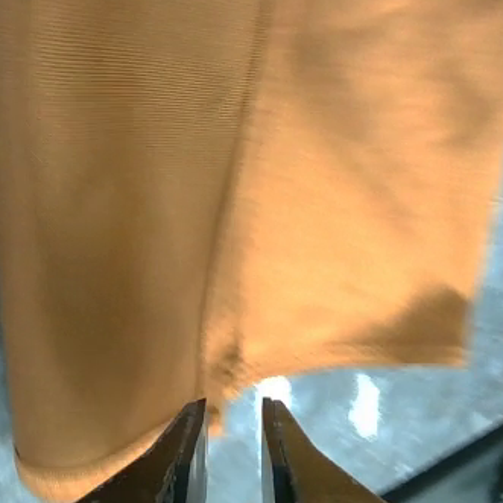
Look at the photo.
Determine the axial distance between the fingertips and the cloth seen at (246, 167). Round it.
Looks like 6 centimeters.
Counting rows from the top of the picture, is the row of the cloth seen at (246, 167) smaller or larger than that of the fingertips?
The row number is smaller for the cloth seen at (246, 167).
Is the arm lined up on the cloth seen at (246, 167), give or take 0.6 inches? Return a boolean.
false
